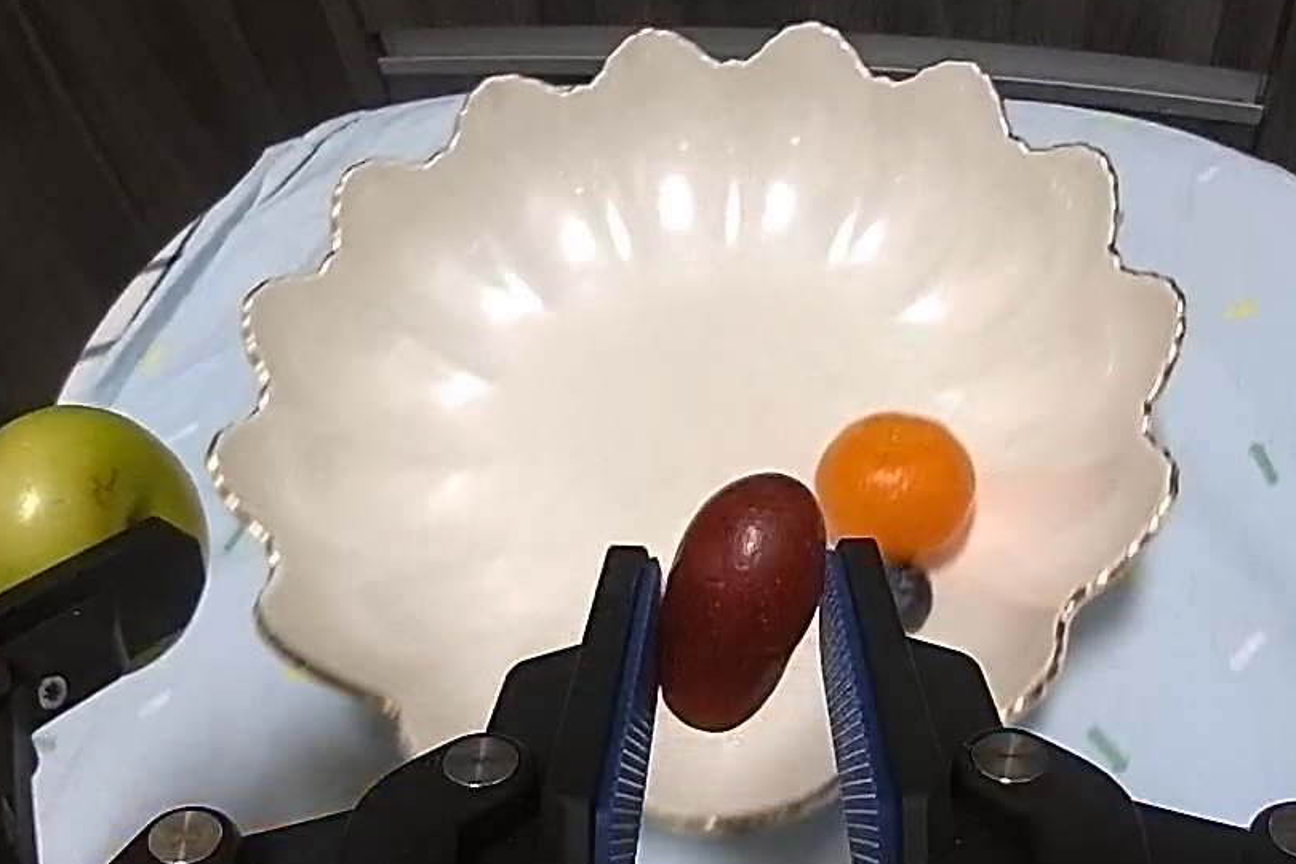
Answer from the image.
Scanning the photo from left to right, which object comes up first: the apple or the dark red oval fruit located at column 744, row 572? the apple
If a hook dragged the apple horizontally until it lined up with the picture's centre, would it move left or right? right
